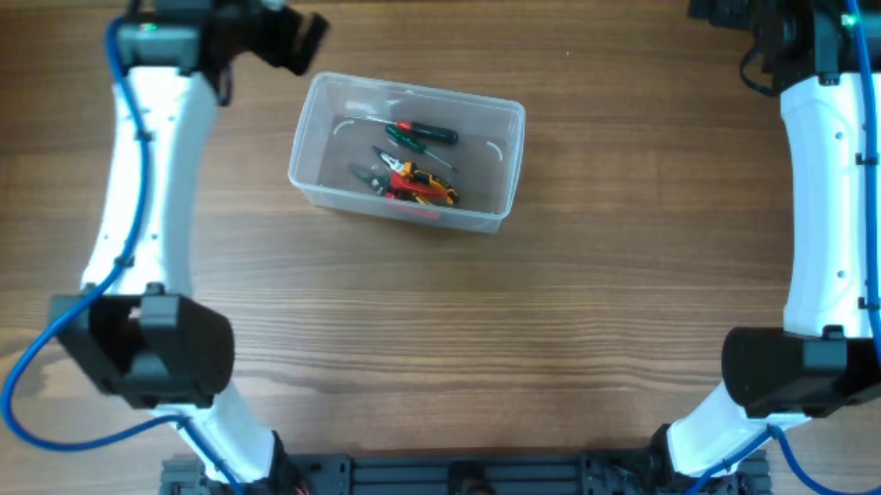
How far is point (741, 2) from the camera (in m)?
0.591
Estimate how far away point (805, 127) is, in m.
0.444
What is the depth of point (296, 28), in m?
0.642
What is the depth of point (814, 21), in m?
0.424
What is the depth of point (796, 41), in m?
0.437
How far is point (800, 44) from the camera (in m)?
0.438
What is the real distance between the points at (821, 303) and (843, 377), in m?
0.089
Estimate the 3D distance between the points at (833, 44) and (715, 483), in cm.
47.0
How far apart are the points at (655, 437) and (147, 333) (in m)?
0.558
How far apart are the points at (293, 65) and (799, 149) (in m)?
0.495
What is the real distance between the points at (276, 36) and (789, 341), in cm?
54.6
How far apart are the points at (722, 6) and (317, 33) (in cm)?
40.5
